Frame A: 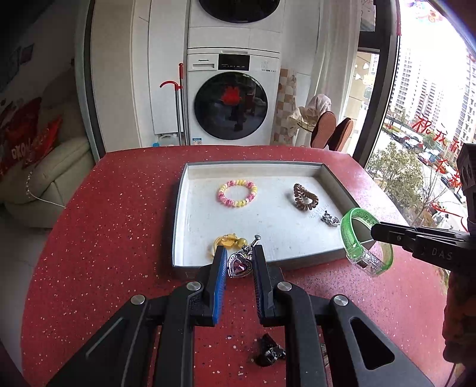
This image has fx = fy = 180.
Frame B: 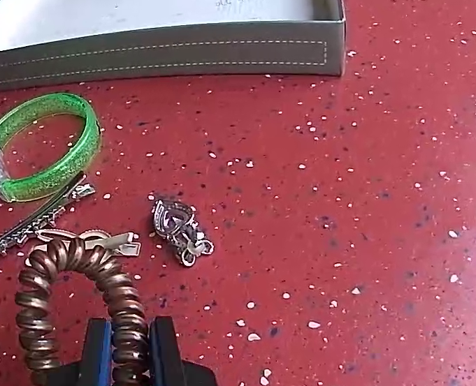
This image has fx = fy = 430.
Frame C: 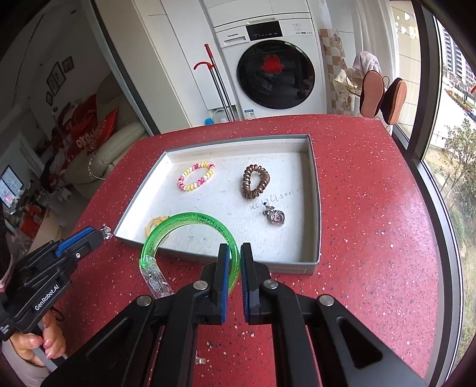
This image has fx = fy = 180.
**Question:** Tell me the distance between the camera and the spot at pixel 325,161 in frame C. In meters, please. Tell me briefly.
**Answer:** It's about 0.266 m away.

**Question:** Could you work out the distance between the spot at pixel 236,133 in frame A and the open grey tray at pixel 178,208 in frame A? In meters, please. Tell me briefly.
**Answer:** I'd say 1.118 m.

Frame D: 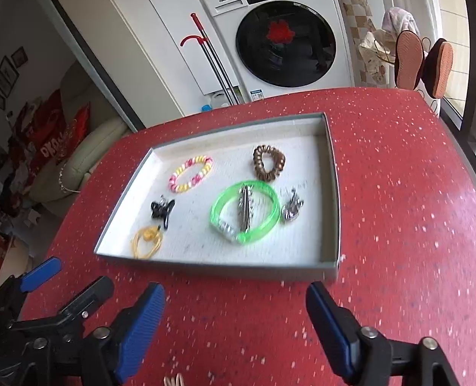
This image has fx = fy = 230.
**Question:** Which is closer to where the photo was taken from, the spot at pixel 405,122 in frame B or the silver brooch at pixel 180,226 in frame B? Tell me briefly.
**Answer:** the silver brooch at pixel 180,226 in frame B

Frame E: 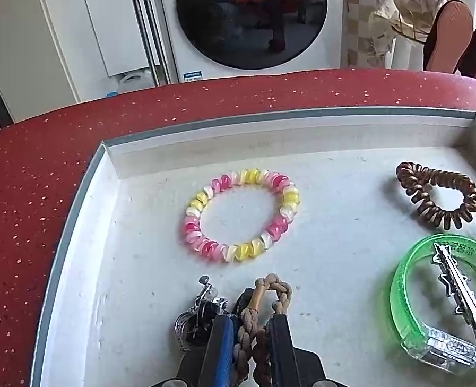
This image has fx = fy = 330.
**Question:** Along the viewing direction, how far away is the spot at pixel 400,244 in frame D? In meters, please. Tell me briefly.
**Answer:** The depth is 0.170 m.

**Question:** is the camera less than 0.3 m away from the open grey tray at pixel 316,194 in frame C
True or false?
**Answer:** true

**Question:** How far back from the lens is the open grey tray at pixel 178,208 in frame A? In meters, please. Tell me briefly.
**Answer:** Its depth is about 0.244 m.

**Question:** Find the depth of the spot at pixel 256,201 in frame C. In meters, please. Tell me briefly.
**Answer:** Maybe 0.250 m.

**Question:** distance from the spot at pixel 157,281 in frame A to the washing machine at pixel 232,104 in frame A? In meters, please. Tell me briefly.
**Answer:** I get 1.168 m.

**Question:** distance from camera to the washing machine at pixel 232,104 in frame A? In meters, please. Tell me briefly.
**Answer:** Approximately 1.088 m.

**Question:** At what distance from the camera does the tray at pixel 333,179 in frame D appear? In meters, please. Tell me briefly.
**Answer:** Roughly 0.215 m.

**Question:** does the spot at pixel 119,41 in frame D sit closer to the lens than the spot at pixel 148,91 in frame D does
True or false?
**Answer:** true

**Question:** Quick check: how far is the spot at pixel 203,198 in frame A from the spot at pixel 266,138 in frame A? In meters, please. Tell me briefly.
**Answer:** 1.147 m or so.

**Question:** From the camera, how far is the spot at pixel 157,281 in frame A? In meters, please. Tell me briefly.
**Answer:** 0.195 m or so.

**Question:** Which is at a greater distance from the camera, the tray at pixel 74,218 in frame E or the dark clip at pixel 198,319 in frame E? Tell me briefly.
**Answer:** My answer is the tray.

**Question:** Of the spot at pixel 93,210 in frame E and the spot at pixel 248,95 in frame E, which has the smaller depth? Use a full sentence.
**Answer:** That would be the spot at pixel 93,210 in frame E.

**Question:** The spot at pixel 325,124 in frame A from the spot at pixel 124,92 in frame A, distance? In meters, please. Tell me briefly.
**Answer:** That's roughly 1.067 m.

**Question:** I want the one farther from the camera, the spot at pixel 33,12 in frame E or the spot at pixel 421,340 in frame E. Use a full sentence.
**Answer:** That would be the spot at pixel 33,12 in frame E.

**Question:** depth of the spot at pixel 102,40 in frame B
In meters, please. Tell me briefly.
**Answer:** 0.236 m or so.

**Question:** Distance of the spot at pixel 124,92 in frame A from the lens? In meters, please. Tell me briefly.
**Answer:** 0.690 m.

